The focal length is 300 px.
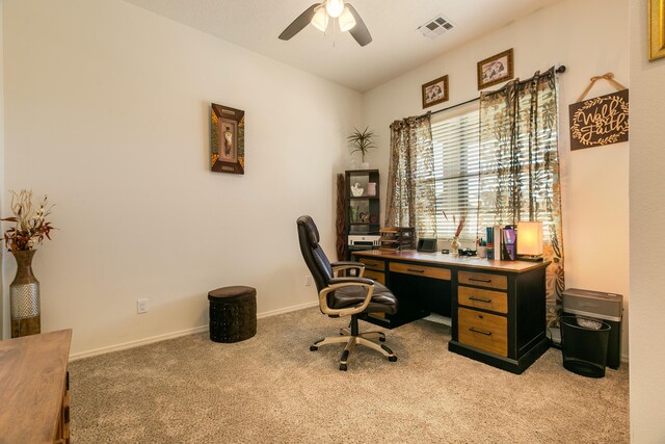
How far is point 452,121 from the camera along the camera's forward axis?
3.31 m

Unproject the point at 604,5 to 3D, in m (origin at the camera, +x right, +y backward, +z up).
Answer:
(2.06, -2.26, 1.64)

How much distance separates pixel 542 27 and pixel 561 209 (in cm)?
159

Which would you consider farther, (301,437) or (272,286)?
(272,286)

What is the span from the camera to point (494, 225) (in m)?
2.79

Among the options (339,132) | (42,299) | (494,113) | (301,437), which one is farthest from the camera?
(339,132)

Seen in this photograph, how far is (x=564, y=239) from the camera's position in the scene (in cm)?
247

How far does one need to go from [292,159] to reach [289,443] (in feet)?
9.41

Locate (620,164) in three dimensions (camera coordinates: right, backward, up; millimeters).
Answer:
(2109, -2188, 418)

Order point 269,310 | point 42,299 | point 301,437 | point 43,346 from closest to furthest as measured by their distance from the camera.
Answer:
point 43,346
point 301,437
point 42,299
point 269,310

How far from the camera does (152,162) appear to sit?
8.80 ft

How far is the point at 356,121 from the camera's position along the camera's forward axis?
4312mm

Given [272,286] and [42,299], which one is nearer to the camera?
[42,299]

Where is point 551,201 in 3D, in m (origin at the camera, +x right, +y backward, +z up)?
(1.80, -2.46, 0.17)

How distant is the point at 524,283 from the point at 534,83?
172 cm

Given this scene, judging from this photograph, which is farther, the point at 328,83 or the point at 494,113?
the point at 328,83

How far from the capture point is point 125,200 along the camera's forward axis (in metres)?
2.55

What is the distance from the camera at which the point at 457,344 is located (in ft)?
7.77

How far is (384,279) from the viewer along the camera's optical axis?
2.96m

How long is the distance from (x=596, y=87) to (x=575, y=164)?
0.58 m

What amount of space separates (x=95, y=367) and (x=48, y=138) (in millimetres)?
1729

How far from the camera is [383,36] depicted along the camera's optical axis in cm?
301

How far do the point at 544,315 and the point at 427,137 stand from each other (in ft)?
6.94
